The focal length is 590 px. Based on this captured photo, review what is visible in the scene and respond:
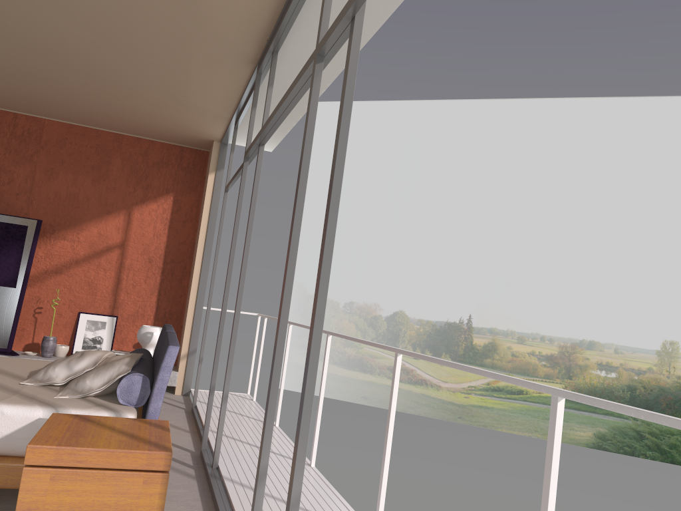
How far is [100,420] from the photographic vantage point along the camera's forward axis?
2885mm

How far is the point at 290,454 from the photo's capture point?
15.3 feet

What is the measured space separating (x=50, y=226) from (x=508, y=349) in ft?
59.2

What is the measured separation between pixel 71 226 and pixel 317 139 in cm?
1948

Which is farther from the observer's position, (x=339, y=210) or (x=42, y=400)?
(x=339, y=210)

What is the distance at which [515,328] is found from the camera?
864 inches

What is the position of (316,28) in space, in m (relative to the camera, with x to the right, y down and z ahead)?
(-0.17, -1.57, 4.10)

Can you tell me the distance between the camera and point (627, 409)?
5.42ft

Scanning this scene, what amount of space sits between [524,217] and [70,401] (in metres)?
21.1

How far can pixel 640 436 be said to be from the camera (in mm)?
19975

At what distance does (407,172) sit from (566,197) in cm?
629

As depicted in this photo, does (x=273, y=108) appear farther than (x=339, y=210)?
No

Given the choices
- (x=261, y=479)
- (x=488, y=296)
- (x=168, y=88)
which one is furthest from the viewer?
(x=488, y=296)

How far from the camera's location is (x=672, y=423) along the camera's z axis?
4.95 ft

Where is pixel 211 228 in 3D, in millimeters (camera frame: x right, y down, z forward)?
(-1593, -333, 7301)

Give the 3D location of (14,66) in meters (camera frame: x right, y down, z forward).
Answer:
(-3.11, -1.81, 5.64)

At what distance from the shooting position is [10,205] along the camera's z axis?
23.6 ft

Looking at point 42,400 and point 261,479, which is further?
point 42,400

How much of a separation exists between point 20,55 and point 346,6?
4.32m

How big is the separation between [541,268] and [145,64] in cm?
1921

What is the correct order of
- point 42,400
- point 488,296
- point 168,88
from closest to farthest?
point 42,400 → point 168,88 → point 488,296

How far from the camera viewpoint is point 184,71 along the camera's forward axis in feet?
17.1

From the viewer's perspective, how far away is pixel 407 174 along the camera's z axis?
79.8 feet
